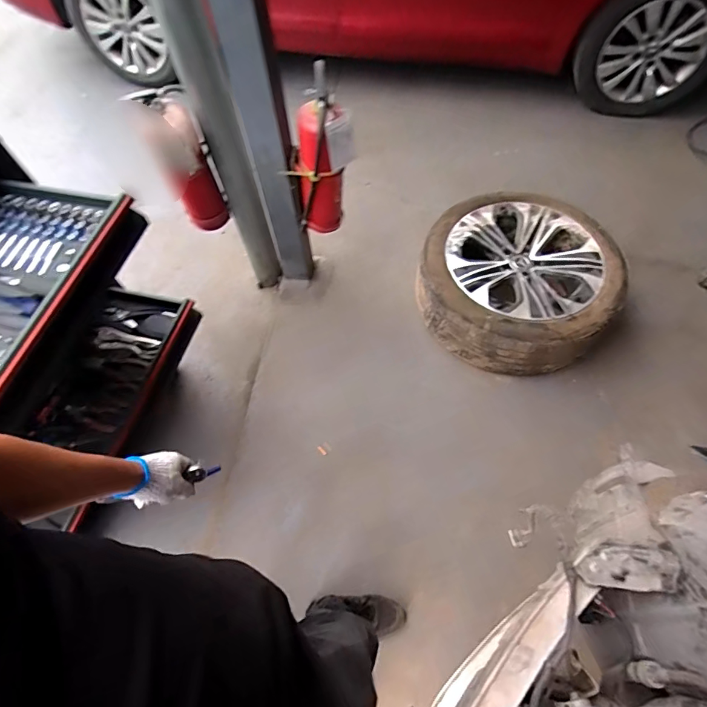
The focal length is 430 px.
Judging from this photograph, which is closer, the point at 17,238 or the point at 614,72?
the point at 17,238

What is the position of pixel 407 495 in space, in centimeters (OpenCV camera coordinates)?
(15.9, 42.1, 127.9)

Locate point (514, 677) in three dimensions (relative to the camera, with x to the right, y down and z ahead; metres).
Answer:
(0.220, 0.443, 0.591)

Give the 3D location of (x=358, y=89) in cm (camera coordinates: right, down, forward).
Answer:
(2.0, -119.1, 194.5)

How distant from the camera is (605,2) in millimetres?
1800

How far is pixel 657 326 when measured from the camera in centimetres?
150.1

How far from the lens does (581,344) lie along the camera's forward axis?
130.8cm

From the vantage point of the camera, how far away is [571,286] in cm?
139.9

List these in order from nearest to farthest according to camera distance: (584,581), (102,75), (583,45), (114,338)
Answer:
(584,581) → (114,338) → (583,45) → (102,75)

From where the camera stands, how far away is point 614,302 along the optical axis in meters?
1.324

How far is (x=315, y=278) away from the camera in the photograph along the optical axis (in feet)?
5.457

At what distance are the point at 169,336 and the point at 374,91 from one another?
1.599 m

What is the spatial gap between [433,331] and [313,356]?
0.439m

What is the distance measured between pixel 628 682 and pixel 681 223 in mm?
1710

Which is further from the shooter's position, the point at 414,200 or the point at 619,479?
the point at 414,200

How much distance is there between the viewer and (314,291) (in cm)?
165.8

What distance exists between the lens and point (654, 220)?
5.708 feet

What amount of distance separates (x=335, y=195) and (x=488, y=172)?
1.034 metres

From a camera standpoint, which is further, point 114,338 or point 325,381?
point 325,381

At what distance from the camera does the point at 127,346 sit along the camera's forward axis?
101.8cm

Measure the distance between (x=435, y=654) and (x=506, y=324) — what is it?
0.921 m

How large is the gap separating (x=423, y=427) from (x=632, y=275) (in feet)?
3.184

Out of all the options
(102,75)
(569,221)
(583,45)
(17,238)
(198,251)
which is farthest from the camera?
(102,75)
